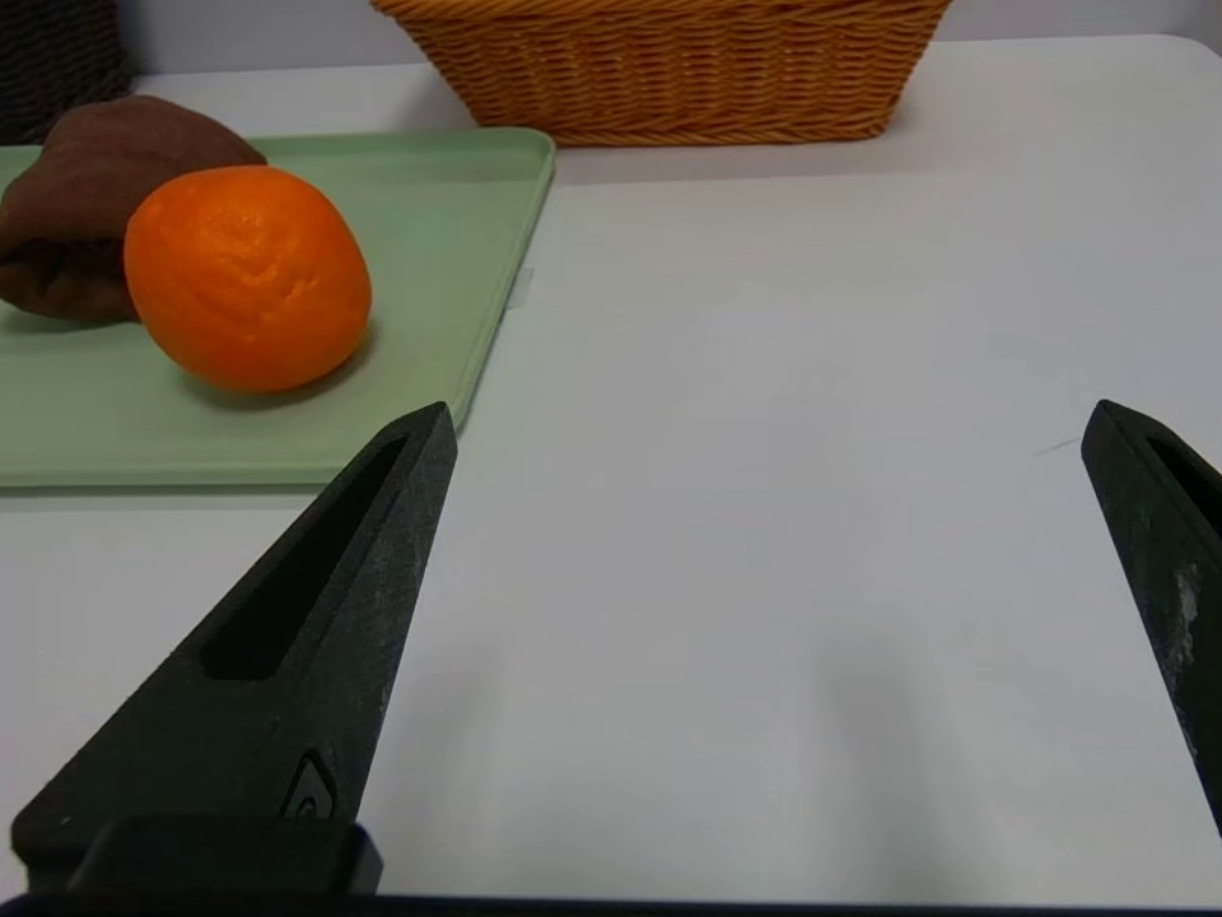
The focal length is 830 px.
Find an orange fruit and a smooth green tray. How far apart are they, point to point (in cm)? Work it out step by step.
Orange fruit: at (245, 265), depth ≈ 25.7 cm
Smooth green tray: at (23, 403), depth ≈ 30.4 cm
Offset across the image ≈ 11.6 cm
Depth offset = 30.4 - 25.7 = 4.7 cm
Distance = sqrt(offset across the image^2 + depth offset^2) = sqrt(11.6^2 + 4.7^2) = 12.5 cm
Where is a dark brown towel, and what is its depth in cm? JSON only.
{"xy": [131, 142], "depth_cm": 33.9}
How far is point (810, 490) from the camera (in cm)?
25.6
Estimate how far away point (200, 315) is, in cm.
25.8
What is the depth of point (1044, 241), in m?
0.360
